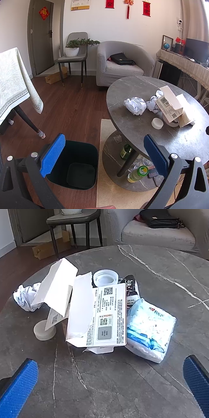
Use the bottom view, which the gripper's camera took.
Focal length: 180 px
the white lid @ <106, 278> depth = 29.0 centimetres
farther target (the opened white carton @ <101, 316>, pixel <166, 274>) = pixel <166, 274>
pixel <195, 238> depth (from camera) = 96.6 centimetres
